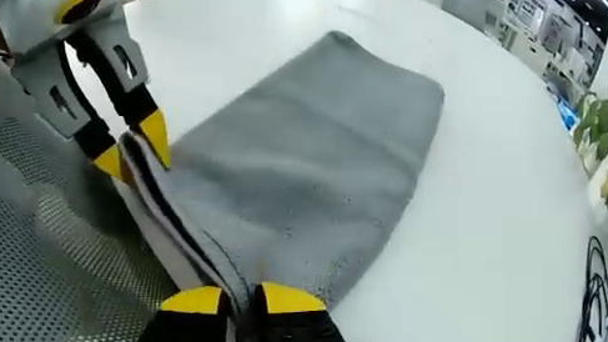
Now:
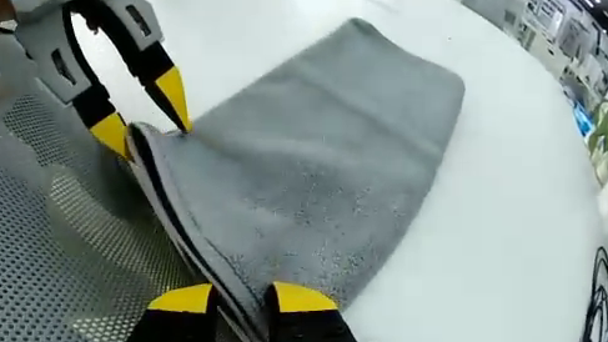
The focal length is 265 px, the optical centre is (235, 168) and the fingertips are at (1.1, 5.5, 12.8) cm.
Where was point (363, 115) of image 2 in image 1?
[343, 127]
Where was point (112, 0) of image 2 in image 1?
[102, 40]
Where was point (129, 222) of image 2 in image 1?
[116, 240]
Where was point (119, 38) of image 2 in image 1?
[106, 77]
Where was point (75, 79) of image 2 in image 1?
[75, 114]
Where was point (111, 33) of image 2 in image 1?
[99, 71]
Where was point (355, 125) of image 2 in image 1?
[334, 138]
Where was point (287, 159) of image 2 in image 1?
[268, 174]
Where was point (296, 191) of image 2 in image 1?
[278, 203]
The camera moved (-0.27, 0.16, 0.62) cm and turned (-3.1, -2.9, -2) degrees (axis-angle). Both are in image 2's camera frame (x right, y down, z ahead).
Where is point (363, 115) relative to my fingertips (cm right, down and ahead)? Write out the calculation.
Same point in image 1: (343, 127)
Lens distortion: too large to triangulate
Depth ≈ 20.6 cm
Right of the camera ≈ 11.1 cm
Down from the camera ≈ -4.6 cm
From the fingertips = (right, down, depth) − fingertips = (11.1, -4.6, 20.6) − (1.1, 5.5, 12.8) = (10.0, -10.1, 7.8) cm
If I closed now, would that point be between the fingertips? no
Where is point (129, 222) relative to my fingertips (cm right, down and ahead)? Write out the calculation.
Same point in image 1: (116, 240)
Lens distortion: too large to triangulate
Depth ≈ 17.3 cm
Right of the camera ≈ -7.5 cm
Down from the camera ≈ 3.8 cm
From the fingertips = (right, down, depth) − fingertips = (-7.5, 3.8, 17.3) − (1.1, 5.5, 12.8) = (-8.6, -1.7, 4.5) cm
If I closed now, would that point be between the fingertips? no
